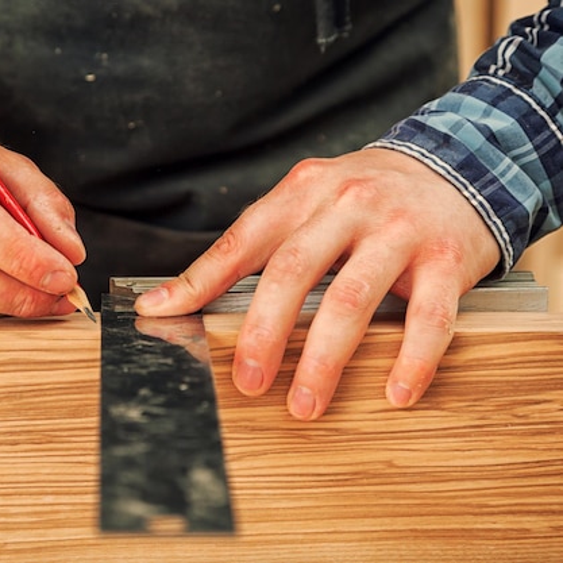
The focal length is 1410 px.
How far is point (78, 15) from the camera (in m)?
0.95
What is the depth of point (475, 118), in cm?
77.4
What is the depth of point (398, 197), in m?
0.71
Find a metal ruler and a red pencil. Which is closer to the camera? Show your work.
Metal ruler: pixel (159, 427), depth ~ 57.7 cm
Red pencil: pixel (26, 224), depth ~ 71.5 cm
Compare the depths: 57.7 < 71.5
Closer: metal ruler
